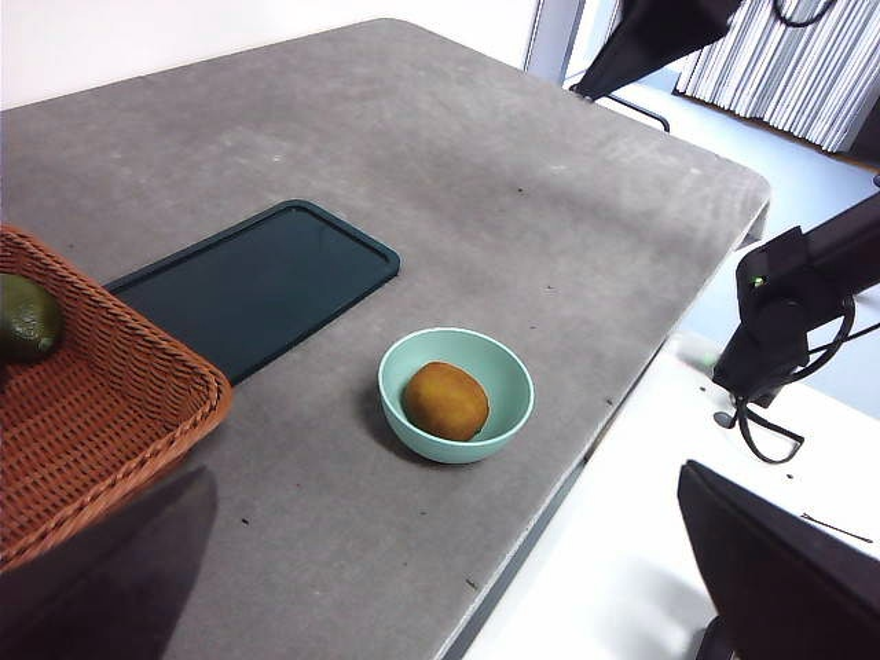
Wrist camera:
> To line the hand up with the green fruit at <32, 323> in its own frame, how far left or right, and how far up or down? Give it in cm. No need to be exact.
left 30; down 8
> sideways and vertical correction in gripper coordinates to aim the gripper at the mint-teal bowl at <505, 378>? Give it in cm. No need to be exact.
right 4; down 14
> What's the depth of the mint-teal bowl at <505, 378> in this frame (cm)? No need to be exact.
51
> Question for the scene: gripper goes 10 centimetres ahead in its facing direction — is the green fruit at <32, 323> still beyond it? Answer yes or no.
yes
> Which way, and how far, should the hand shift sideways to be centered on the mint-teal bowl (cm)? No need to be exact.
right 4
